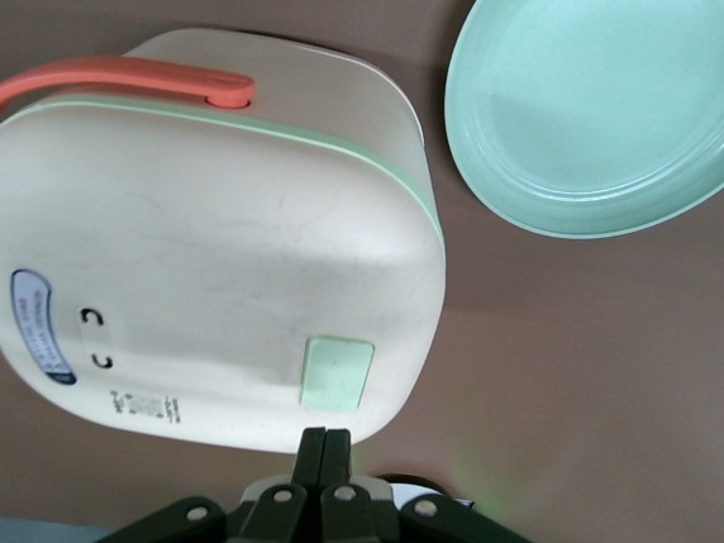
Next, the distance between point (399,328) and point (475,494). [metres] 0.506
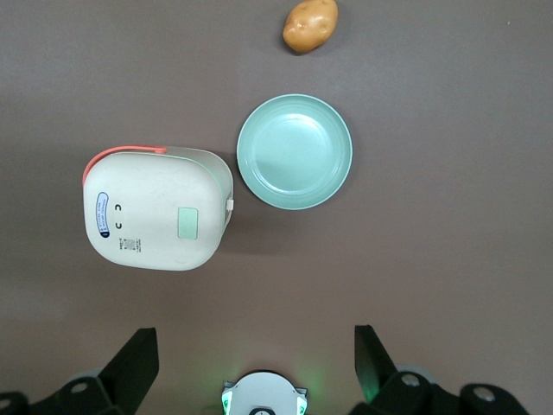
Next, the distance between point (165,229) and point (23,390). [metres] 0.654
